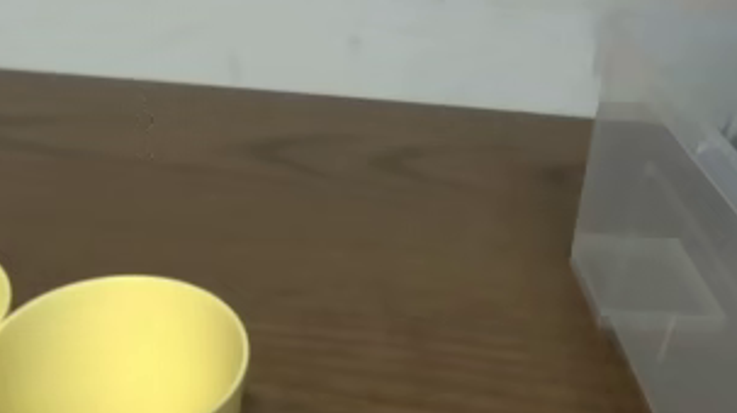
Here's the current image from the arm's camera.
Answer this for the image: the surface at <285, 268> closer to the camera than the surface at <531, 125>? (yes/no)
yes

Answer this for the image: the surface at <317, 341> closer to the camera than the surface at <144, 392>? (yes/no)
no

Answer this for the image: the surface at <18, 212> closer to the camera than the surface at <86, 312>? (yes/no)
no

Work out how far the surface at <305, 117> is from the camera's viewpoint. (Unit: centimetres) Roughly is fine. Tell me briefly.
Depth: 58 centimeters.

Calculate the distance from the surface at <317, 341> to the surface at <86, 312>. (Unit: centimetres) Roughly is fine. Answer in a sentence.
They're about 14 centimeters apart.

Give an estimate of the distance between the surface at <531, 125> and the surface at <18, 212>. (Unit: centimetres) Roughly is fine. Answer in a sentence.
I'd say 37 centimeters.

